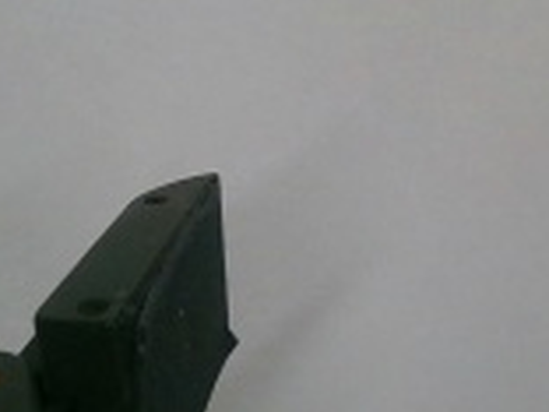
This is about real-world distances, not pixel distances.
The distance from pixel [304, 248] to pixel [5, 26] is 82 millimetres.
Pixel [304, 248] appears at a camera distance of 171 millimetres.
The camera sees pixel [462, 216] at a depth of 186 millimetres.
